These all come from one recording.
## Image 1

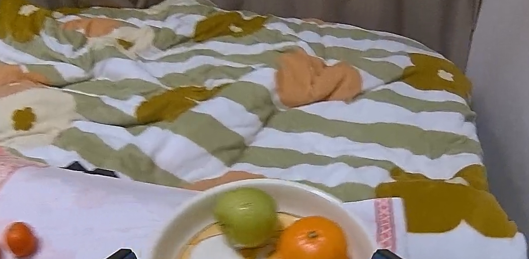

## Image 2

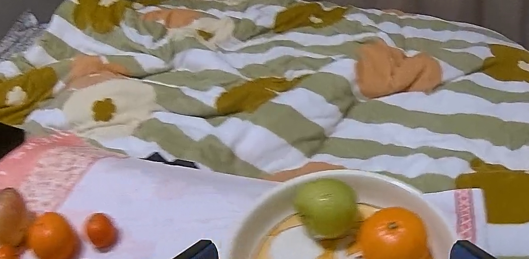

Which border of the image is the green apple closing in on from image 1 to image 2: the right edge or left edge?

right edge

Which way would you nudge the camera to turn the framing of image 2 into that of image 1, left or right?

right

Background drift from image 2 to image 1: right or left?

left

